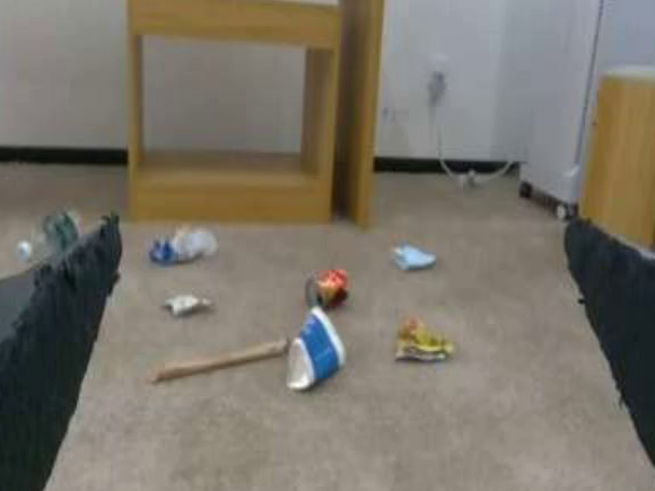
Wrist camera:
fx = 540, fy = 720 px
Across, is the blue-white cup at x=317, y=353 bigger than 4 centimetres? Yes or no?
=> Yes
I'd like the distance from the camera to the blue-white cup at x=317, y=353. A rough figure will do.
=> 91 centimetres
